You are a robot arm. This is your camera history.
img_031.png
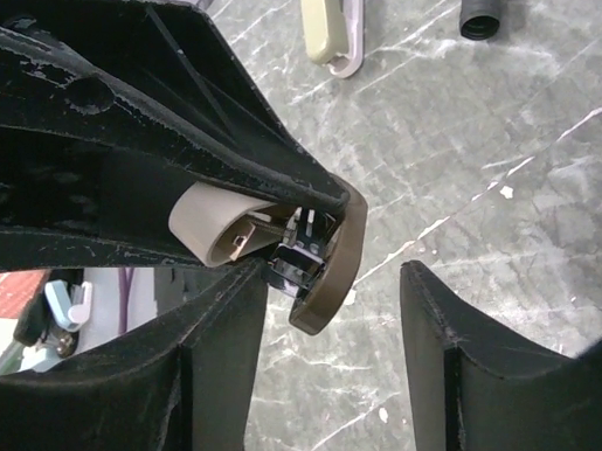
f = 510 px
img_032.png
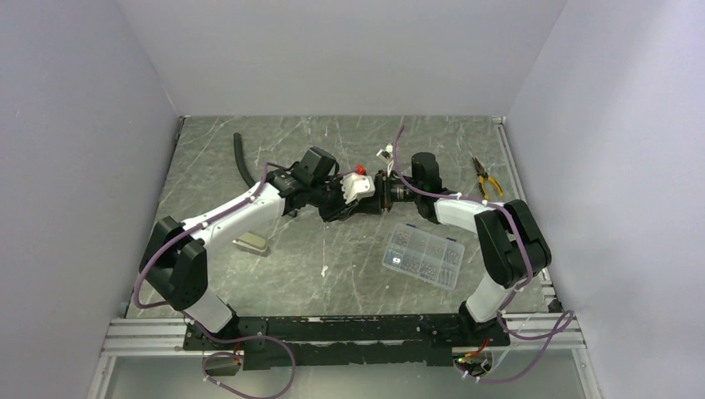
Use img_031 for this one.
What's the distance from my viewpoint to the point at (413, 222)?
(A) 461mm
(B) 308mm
(B)
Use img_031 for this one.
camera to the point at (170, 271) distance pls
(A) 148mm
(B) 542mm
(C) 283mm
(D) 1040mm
(B)
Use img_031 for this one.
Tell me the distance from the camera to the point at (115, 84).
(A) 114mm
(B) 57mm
(A)
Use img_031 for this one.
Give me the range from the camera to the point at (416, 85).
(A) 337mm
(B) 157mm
(A)
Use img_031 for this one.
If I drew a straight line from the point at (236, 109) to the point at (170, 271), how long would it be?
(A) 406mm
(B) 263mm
(A)
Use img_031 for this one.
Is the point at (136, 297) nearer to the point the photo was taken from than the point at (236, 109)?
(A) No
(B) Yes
(A)
